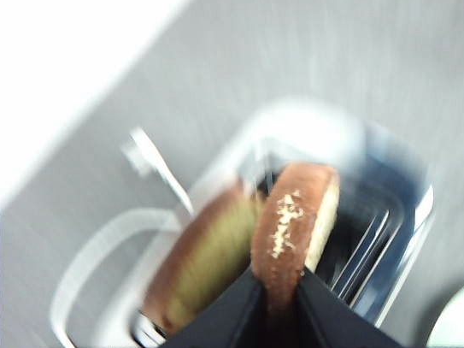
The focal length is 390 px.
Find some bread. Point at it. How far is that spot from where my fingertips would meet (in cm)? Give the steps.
Where the fingertips would meet: at (277, 273), depth ≈ 13.3 cm
Bread: at (208, 256), depth ≈ 26.8 cm
Forward = object depth - fingertip depth = 26.8 - 13.3 = 13.5 cm
Right of the fingertips ≈ -4.8 cm
Down from the fingertips ≈ 1.6 cm
Distance = √(forward² + right² + down²) = √(13.5² + (-4.8)² + 1.6²) = 14.4 cm
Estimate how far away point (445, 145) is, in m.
0.503
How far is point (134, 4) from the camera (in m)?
0.604
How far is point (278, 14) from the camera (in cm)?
65.8
